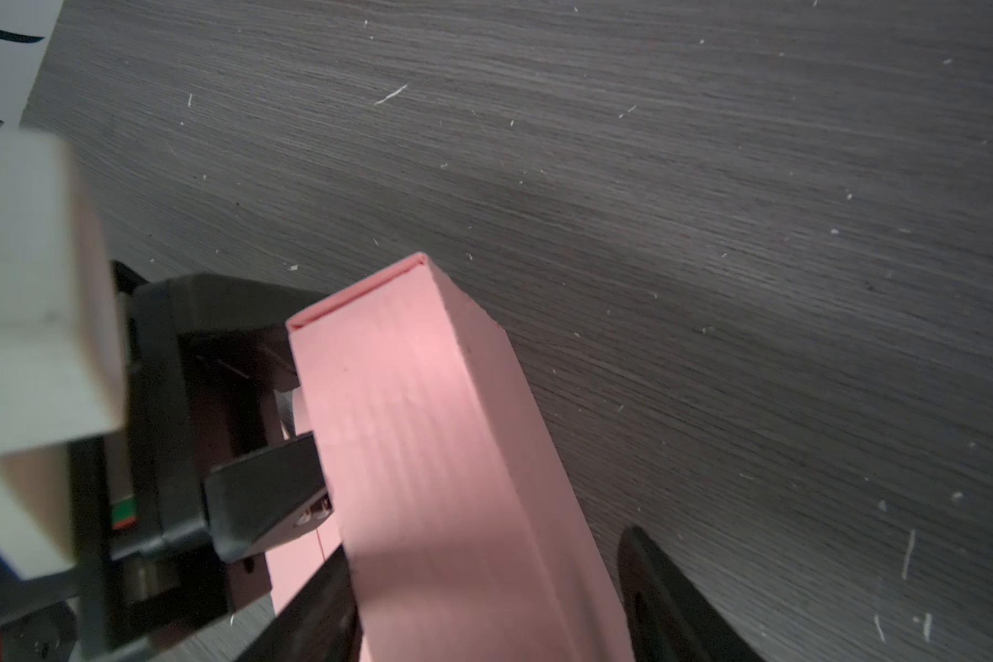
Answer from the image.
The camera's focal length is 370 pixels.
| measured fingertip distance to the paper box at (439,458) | 1.1 inches |
